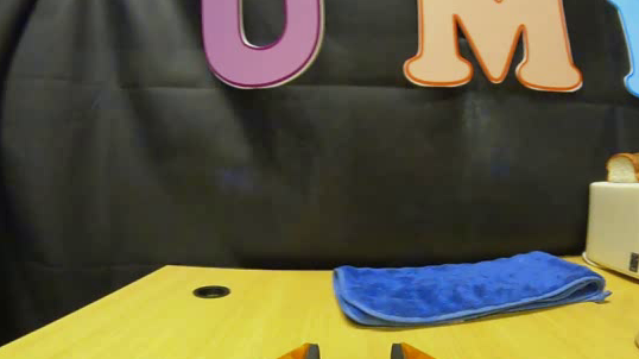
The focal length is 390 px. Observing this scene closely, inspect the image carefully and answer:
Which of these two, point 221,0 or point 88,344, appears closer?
point 88,344

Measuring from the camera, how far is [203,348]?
1.066 ft

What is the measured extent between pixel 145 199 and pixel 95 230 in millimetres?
124

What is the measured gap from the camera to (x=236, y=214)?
63.9cm

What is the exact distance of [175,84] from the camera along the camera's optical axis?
2.063 ft

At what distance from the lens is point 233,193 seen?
637 mm

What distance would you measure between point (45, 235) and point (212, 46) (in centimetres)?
49.5

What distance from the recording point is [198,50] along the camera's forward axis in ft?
2.07

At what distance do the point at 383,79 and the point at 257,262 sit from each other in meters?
0.41

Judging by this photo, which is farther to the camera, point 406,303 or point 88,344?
point 406,303

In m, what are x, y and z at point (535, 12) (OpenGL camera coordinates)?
(0.387, 0.353, -0.554)

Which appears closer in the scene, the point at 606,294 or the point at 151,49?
the point at 606,294

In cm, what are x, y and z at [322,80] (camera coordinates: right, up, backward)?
(0.3, 18.5, -60.6)

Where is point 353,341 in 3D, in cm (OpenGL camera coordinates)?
(3.1, -18.4, -34.7)

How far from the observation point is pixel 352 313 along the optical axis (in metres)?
0.40

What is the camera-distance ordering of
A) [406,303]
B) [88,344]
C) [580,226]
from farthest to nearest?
1. [580,226]
2. [406,303]
3. [88,344]

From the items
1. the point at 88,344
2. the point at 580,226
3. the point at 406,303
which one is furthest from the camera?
the point at 580,226

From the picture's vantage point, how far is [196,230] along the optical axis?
25.42 inches

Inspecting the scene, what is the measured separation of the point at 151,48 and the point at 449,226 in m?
0.64

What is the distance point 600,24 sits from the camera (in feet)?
1.77

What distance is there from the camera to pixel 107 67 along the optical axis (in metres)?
0.60

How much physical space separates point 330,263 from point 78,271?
48.1 cm

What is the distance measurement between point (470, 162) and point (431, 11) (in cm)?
30.5
